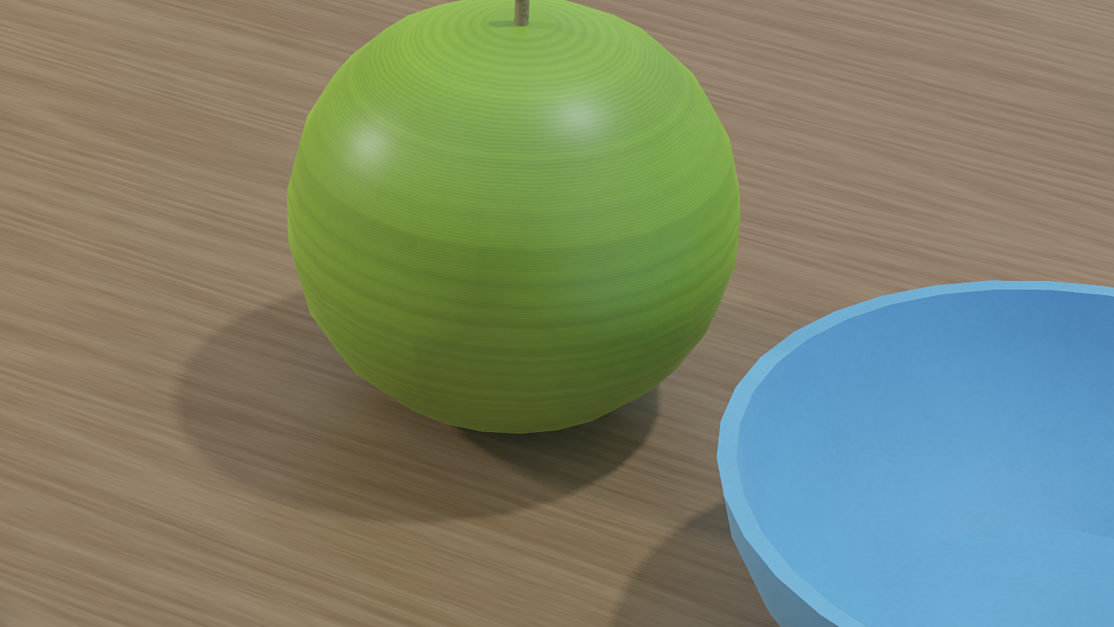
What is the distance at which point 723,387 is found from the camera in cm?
48.1

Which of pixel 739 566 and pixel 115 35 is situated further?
pixel 115 35

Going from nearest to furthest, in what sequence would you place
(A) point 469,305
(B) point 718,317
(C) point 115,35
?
1. (A) point 469,305
2. (B) point 718,317
3. (C) point 115,35

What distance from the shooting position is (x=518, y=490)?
17.74 inches

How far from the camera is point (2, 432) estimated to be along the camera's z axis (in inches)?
18.07

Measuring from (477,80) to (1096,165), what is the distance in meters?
0.188

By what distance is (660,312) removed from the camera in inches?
17.08

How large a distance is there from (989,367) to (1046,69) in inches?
6.83

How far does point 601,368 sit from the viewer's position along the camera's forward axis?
0.434 m

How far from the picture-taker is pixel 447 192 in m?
0.421

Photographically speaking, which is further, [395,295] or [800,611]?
[395,295]

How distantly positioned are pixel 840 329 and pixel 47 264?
0.166 meters

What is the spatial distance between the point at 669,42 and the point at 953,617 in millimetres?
222

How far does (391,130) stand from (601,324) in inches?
1.86

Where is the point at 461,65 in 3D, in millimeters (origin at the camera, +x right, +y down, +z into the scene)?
(-16, -41, 430)

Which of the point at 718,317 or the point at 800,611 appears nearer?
the point at 800,611

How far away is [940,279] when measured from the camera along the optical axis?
0.518 meters

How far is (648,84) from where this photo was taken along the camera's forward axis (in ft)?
1.428

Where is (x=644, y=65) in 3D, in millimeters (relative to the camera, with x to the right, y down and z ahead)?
(15, -42, 439)

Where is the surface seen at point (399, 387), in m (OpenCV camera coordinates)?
(-0.027, 0.013, 0.443)

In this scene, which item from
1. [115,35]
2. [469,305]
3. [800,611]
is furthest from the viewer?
[115,35]

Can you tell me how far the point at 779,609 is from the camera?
0.377m

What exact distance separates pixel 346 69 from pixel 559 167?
4.9 centimetres
